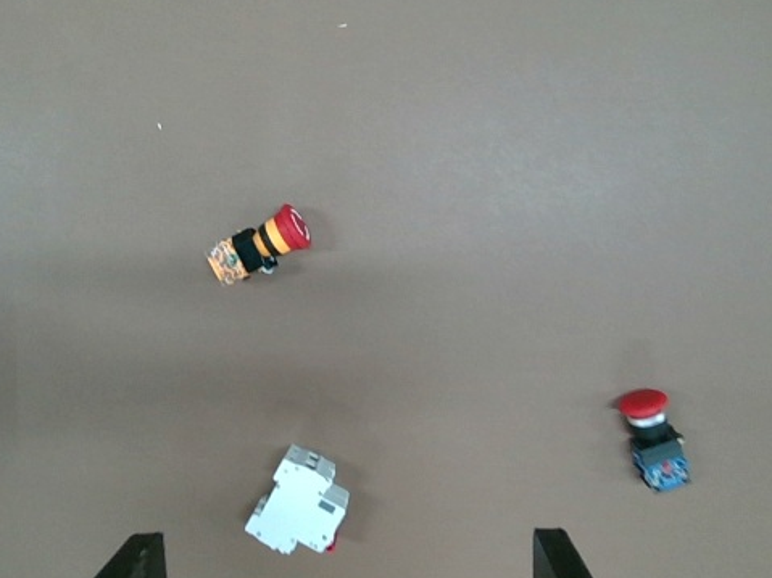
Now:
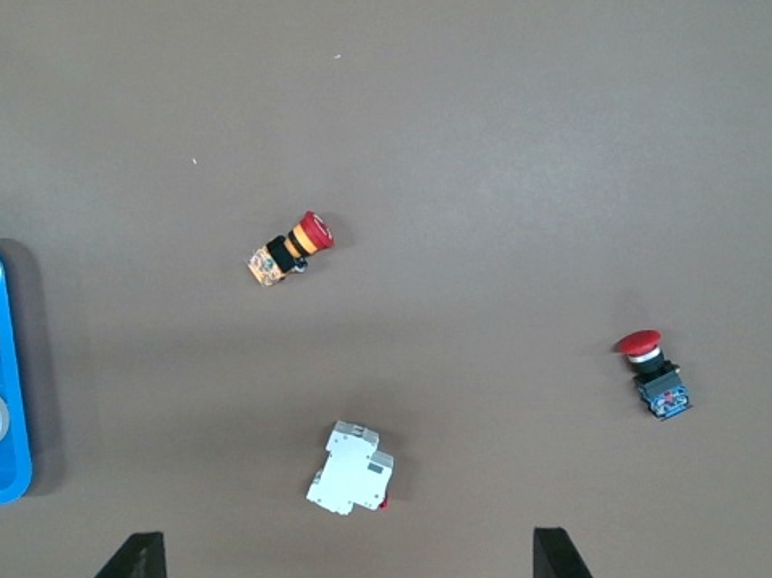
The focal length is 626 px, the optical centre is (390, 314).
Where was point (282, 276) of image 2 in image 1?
[247, 275]
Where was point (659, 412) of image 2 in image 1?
[653, 484]
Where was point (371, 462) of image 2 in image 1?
[323, 500]
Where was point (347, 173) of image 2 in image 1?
[337, 164]
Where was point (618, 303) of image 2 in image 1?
[625, 354]
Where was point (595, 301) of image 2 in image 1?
[600, 349]
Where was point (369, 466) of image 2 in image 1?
[320, 503]
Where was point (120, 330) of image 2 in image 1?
[50, 311]
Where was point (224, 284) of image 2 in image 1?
[178, 274]
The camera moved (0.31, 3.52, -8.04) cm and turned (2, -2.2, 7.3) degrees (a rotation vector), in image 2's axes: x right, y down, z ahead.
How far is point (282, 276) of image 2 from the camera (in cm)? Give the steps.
Same point in image 1: (247, 275)
Lens distortion: small
Without the rotation = (247, 275) rotated by (-2, 2.2, -7.3) degrees = (270, 314)
Parallax in y = 314 - 276 = 38 px
Pixels from centre = 314 - 314 = 0 px
Depth = (focal length · move down - pixels from centre · move ahead) / parallax = (626 · 3.52 - 0 · (-8.04)) / 38 = (2203.52 - 0) / 38 = 2203.52 / 38 = 58.0 cm
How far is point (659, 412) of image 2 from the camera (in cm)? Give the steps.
Same point in image 1: (653, 484)
Lens distortion: small
Without the rotation = (653, 484) rotated by (-2, 2.2, -7.3) degrees = (706, 473)
Parallax in y = 473 - 412 = 61 px
Pixels from centre = 473 - 314 = 159 px
Depth = (focal length · move down - pixels from centre · move ahead) / parallax = (626 · 3.52 - 159 · (-8.04)) / 61 = (2203.52 - (-1278.36)) / 61 = 3481.88 / 61 = 57.1 cm
